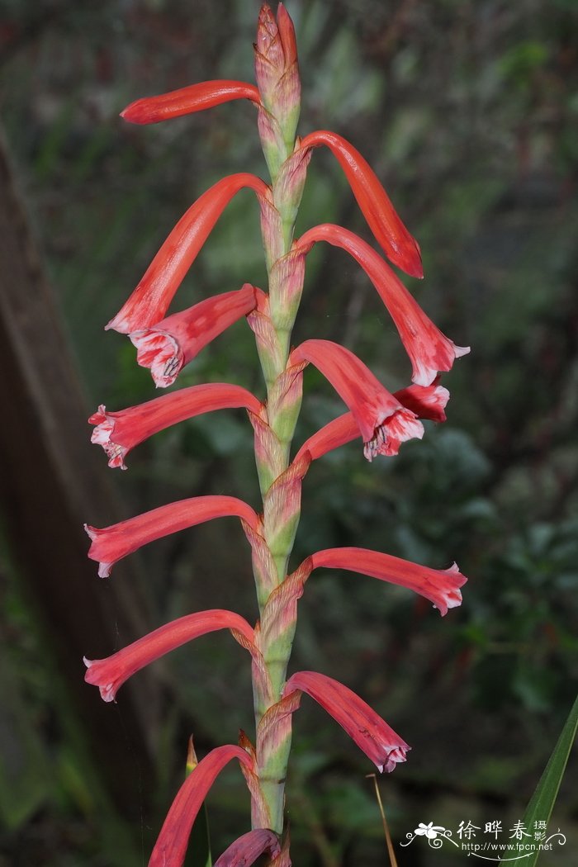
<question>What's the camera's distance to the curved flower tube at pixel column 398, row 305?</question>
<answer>0.306 m.</answer>
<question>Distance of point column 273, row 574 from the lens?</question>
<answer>0.295 m.</answer>
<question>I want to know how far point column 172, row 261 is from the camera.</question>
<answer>0.300 m.</answer>
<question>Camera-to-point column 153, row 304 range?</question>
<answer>0.301 m.</answer>
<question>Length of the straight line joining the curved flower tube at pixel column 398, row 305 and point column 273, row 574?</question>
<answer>0.069 m.</answer>
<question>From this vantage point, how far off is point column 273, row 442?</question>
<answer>0.289 m.</answer>
